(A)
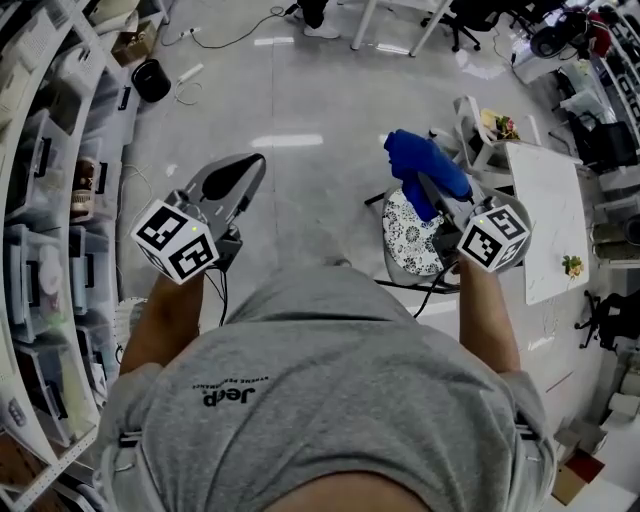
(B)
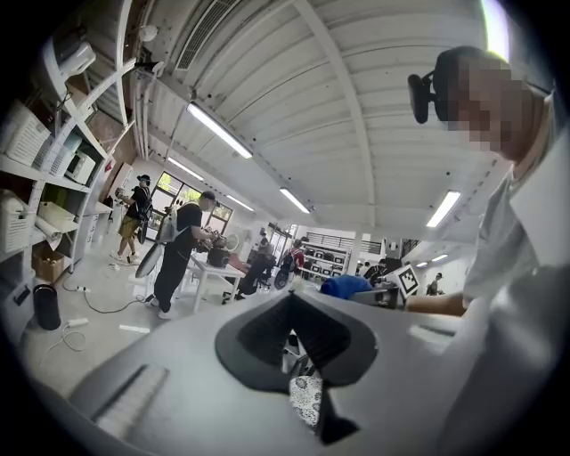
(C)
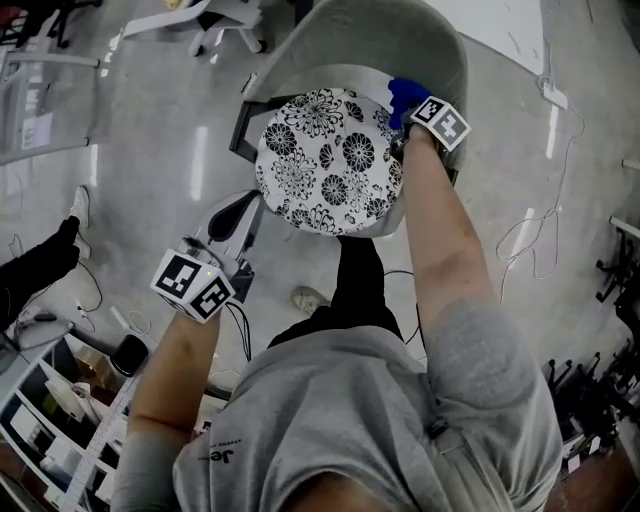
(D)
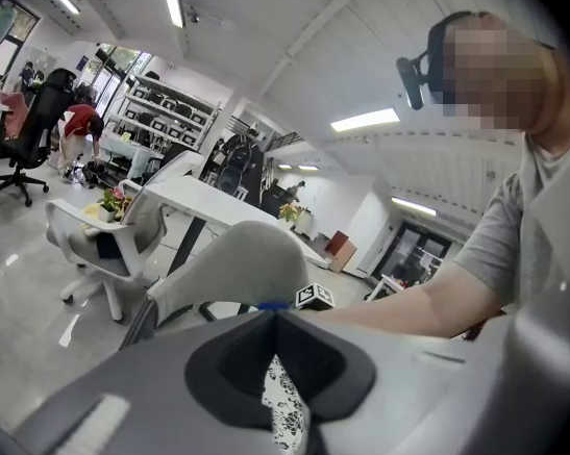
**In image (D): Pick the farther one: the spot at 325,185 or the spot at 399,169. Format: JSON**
{"result": "spot at 325,185"}

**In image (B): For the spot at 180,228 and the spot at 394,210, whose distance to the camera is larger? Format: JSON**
{"result": "spot at 394,210"}

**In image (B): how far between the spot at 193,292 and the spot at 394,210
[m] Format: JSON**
{"result_m": 4.46}

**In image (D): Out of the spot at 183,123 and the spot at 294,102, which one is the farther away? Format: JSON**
{"result": "spot at 294,102"}

